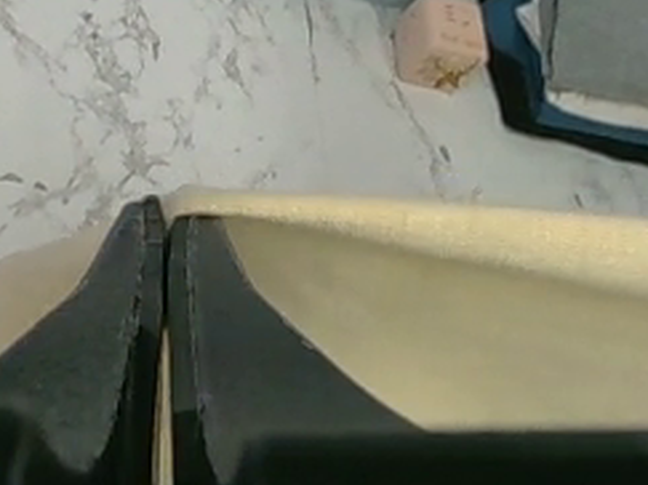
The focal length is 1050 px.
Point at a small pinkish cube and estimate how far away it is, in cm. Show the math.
Position in the image: (438, 35)
Edges: (396, 41), (484, 41)
Size in pixels = 484 − 396 = 88 px
Physical size ≈ 7.1 cm
Distance from the camera = focal length × physical size ÷ size in pixels = 1050 × 7.1 ÷ 88 = 84.7 cm
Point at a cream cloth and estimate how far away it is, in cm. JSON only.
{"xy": [473, 315], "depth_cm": 17.1}
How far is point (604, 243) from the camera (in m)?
0.161
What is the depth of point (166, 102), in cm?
77.3
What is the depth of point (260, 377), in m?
0.085
